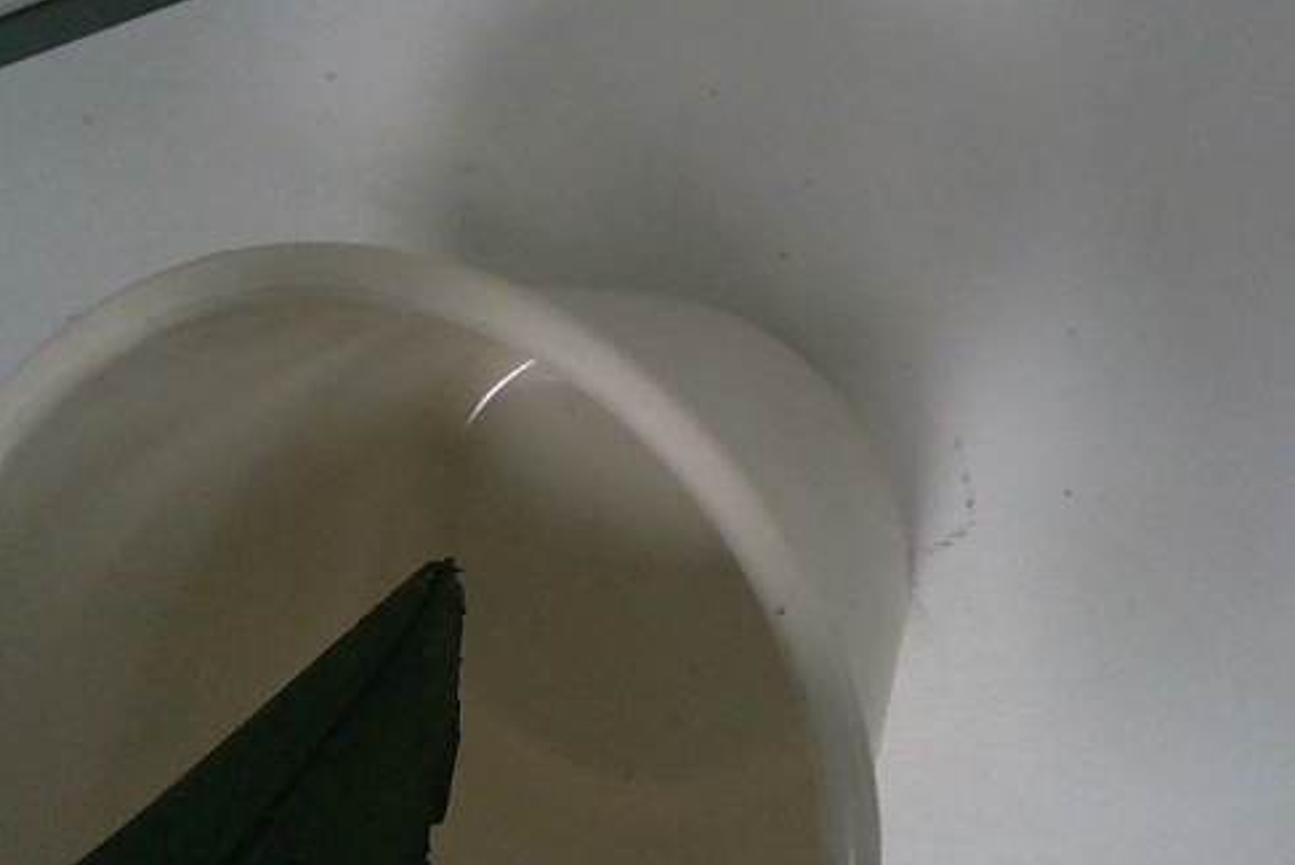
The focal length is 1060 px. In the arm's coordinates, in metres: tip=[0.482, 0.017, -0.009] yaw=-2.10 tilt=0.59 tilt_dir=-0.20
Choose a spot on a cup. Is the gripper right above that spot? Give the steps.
Cup: pixel (713, 451)
Going straight down, the gripper lands at: (848, 567)
Error right in the image ≈ -0.008 m
Error up in the image ≈ 0.012 m
Image right, in the arm's axes = (cos(yaw), sin(yaw)) = (cos(-2.10), sin(-2.10)) = (-0.505, -0.863)
Image up, in the arm's axes = (-sin(yaw), cos(yaw)) = (0.863, -0.505)
Move = error right × image right + error up × image up = -0.008 × (-0.505, -0.863) + 0.012 × (0.863, -0.505) = (0.014, 0.001) m
Goal = tip + move = (0.482, 0.017) + (0.014, 0.001) = (0.496, 0.018) m
Distance to move = √(0.014² + 0.001²) = 0.014 m
Lined up (within 0.02 m)? 0.014 < 0.02, so yes
